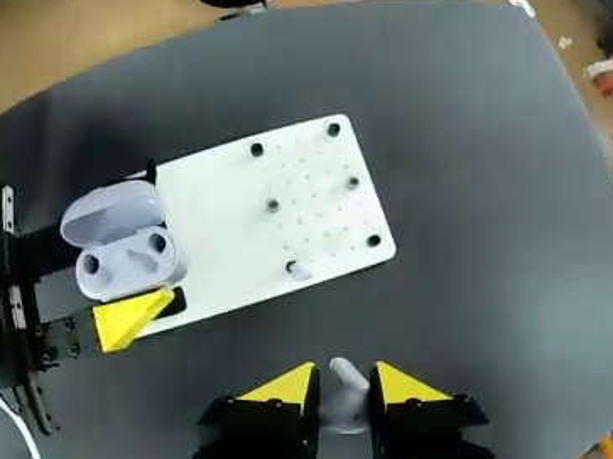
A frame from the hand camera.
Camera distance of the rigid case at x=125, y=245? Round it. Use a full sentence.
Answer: The range from the camera to the rigid case at x=125, y=245 is 13 centimetres.
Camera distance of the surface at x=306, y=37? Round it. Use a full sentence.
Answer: The range from the camera to the surface at x=306, y=37 is 39 centimetres.
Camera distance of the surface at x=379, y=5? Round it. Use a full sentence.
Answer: The range from the camera to the surface at x=379, y=5 is 41 centimetres.
